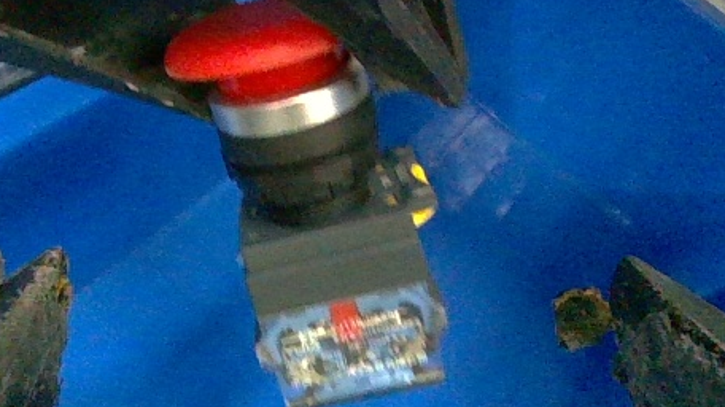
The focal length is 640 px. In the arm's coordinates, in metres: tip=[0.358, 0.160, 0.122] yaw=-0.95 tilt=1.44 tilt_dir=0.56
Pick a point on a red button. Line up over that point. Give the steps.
Red button: pixel (255, 53)
Going straight down, the gripper lands at: (277, 341)
Offset right in the picture ≈ -0.025 m
Offset up in the picture ≈ 0.017 m
Picture right, in the arm's axes = (cos(yaw), sin(yaw)) = (cos(-0.95), sin(-0.95)) = (0.582, -0.813)
Picture up, in the arm's axes = (-sin(yaw), cos(yaw)) = (0.813, 0.582)
Move = offset right × picture right + offset up × picture up = -0.025 × (0.582, -0.813) + 0.017 × (0.813, 0.582) = (-0.001, 0.030) m
Target = tip + move = (0.358, 0.160) + (-0.001, 0.030) = (0.357, 0.190) m
Distance to move = √((-0.001)² + 0.030²) = 0.030 m
Lined up to begin with (within 0.02 m)? 0.030 ≥ 0.02, so no
